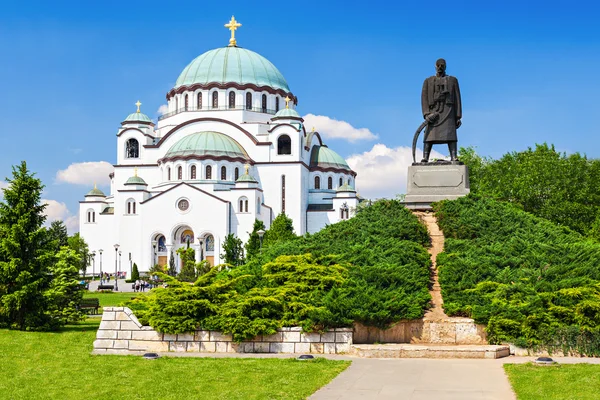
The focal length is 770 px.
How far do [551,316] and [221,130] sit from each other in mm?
56009

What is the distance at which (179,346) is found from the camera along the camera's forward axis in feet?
43.5

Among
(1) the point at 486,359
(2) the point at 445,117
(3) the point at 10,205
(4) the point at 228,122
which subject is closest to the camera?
(1) the point at 486,359

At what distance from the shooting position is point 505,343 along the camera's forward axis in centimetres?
1284

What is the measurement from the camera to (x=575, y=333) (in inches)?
486

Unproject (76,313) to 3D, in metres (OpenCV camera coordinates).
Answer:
(-5.23, 2.66, 18.06)

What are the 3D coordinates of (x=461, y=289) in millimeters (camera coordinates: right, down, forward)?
(3033, 1681, 14492)

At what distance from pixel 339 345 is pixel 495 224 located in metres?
7.04

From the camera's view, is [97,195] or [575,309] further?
[97,195]

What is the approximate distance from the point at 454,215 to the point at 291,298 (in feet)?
22.5

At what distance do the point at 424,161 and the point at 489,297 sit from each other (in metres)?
7.99

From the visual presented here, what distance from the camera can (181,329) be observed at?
13.2 metres

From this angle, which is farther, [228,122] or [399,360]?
[228,122]

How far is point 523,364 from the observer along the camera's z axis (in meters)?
11.6

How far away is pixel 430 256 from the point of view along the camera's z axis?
677 inches

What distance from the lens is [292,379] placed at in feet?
35.1

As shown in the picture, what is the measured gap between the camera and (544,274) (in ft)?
47.2

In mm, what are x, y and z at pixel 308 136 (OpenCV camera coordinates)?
(800, -5977, 72625)

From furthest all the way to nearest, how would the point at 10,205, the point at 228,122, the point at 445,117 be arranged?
the point at 228,122, the point at 445,117, the point at 10,205

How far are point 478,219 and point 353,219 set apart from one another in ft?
10.6

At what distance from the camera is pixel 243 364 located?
1188 cm

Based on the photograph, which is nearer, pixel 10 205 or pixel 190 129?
pixel 10 205

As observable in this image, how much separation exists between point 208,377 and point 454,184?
1194 centimetres
